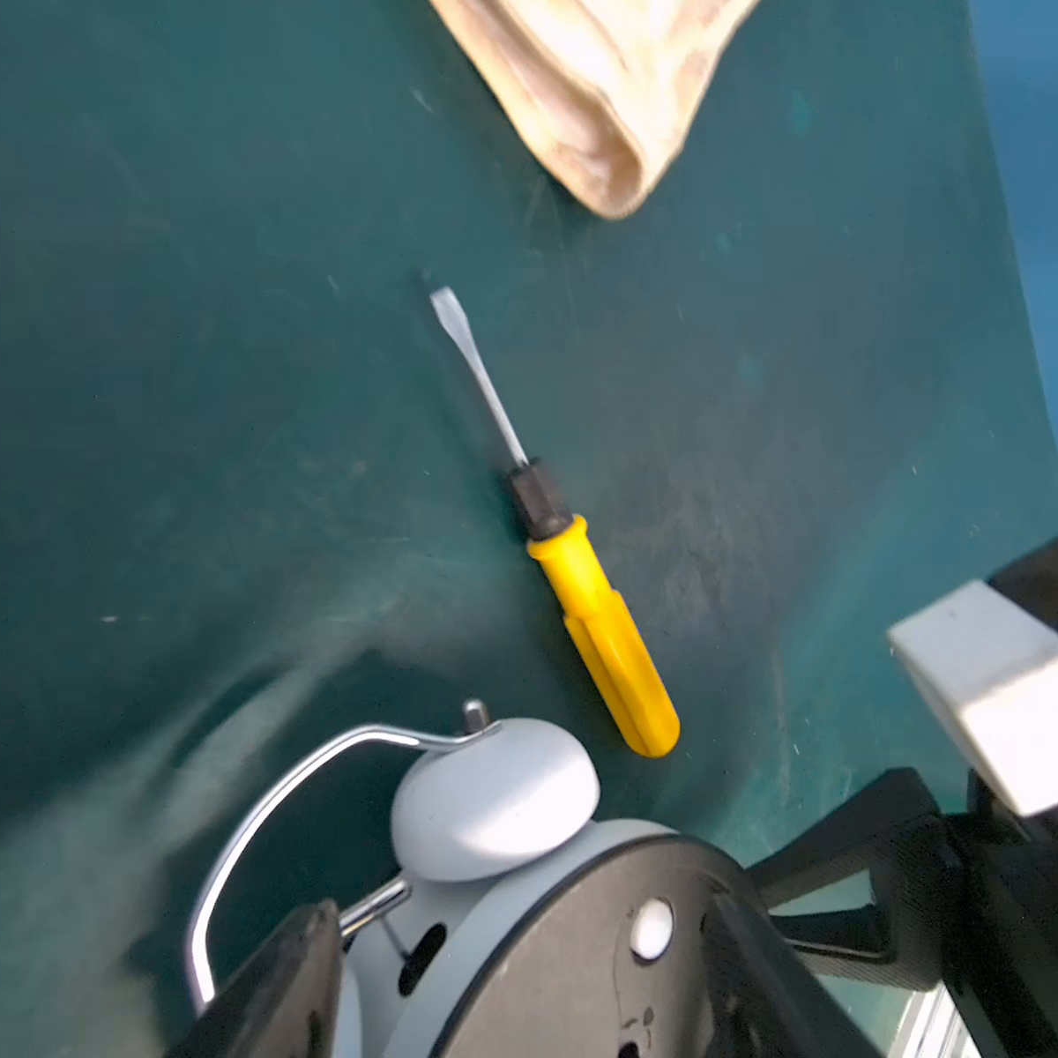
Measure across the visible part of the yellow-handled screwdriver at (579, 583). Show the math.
True size ~ 14.5 cm
Opposite edges: (434, 292), (665, 754)
Size in the image = sqrt((665 - 434)**2 + (754 - 292)**2) = 517 px
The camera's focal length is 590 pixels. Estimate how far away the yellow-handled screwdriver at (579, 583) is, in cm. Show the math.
Distance from the camera = focal length * true size / size in the image = 590 * 14.5 / 517 = 16.5 cm
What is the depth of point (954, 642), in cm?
10.9
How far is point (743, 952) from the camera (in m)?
0.076
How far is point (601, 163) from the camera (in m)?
0.176
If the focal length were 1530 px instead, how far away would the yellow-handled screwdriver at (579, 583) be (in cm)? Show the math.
Distance from the camera = focal length * true size / size in the image = 1530 * 14.5 / 517 = 42.9 cm
